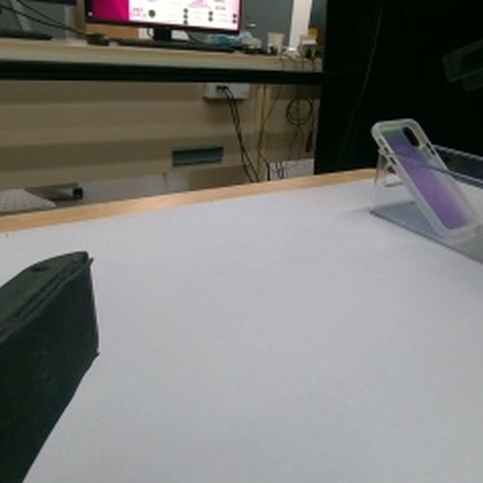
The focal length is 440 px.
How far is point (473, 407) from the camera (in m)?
0.232
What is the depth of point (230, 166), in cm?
170.6
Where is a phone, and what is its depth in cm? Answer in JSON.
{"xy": [407, 149], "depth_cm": 48.2}
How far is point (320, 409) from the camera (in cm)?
22.4
